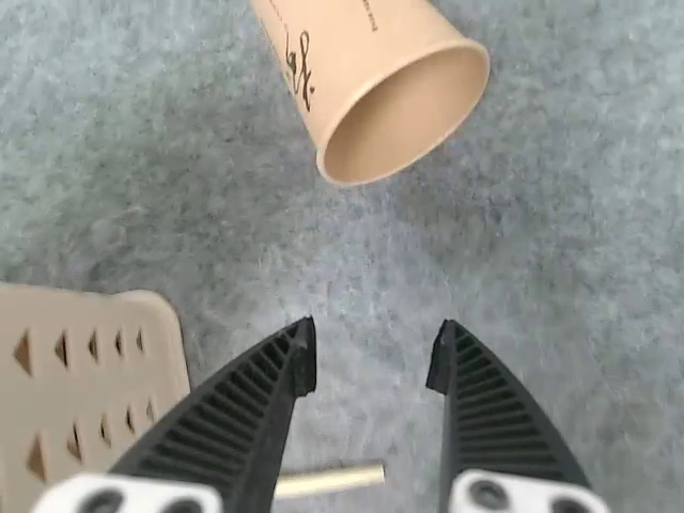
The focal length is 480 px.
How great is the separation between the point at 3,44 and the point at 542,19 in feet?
0.929

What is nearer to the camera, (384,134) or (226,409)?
(226,409)

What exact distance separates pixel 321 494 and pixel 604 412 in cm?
12.9

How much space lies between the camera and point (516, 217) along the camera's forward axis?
227mm

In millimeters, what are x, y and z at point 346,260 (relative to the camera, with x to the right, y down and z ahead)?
(-3, 1, 228)

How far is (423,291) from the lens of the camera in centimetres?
22.4

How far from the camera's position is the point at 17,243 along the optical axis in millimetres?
240

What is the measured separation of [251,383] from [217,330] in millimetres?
127

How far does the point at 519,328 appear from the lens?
0.720ft

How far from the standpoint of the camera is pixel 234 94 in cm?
24.3

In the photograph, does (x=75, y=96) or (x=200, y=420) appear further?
(x=75, y=96)

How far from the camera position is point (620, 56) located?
0.235m

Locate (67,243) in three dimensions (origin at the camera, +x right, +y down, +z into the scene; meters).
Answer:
(-0.140, -0.007, 0.238)

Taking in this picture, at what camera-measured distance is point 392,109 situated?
0.224 m

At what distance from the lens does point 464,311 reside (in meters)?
0.221

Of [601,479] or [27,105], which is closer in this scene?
[601,479]

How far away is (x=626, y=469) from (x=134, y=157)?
10.66 inches

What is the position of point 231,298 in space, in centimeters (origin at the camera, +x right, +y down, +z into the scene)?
(-5.7, 2.0, 22.9)

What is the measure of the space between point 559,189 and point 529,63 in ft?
0.213

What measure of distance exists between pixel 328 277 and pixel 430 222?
0.180 feet

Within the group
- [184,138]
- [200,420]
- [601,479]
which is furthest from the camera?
[184,138]

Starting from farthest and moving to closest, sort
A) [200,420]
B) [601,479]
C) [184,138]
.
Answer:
1. [184,138]
2. [601,479]
3. [200,420]

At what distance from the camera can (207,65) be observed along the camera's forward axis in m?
0.247
